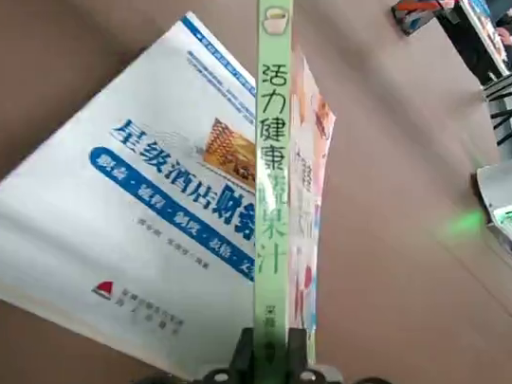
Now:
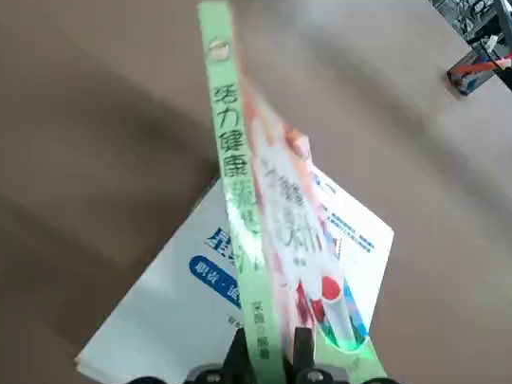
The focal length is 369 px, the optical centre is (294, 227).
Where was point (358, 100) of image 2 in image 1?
[300, 18]
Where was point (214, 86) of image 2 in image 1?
moved
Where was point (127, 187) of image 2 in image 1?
[8, 63]
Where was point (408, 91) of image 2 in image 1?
[352, 19]
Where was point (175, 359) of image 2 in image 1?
[70, 259]
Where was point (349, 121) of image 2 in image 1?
hidden
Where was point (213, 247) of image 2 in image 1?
[121, 141]
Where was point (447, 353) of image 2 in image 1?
[371, 278]
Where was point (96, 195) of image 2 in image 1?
out of view
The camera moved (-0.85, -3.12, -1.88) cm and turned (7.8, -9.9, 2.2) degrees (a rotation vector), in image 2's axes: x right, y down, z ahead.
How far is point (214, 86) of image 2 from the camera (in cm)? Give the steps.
In image 1: it moved, so can't triangulate
Depth by eye ≈ 12.5 cm
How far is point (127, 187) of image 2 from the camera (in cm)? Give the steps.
In image 1: (8, 63)
Lens distortion: small
Without the rotation = (8, 63) rotated by (-7.8, 9.9, -2.2) degrees = (104, 142)
Shift in y = 142 − 187 = -45 px
Pixels from centre = 142 − 227 = -85 px
Depth = (focal length × move down − pixels from centre × move ahead) ÷ shift = (369 × (-3.12) − (-85) × (-1.88)) ÷ (-45) = (-1151.28 − 159.8) ÷ (-45) = -1311.08 ÷ (-45) = 29.1 cm
